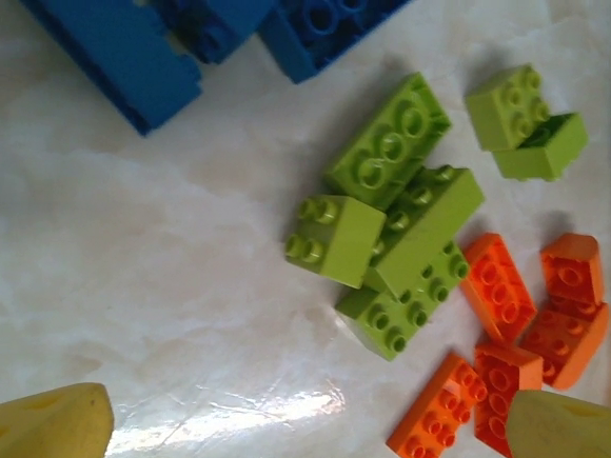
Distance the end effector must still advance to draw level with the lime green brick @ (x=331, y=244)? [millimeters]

71 millimeters.

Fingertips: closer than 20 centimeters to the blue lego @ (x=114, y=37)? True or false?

True.

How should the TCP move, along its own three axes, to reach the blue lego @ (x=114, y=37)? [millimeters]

54 millimeters to the left / 77 millimeters up / 57 millimeters forward.

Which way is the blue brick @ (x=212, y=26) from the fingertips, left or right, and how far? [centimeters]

3.1 centimeters to the left.

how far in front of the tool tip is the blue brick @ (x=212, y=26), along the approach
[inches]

3.0 inches.

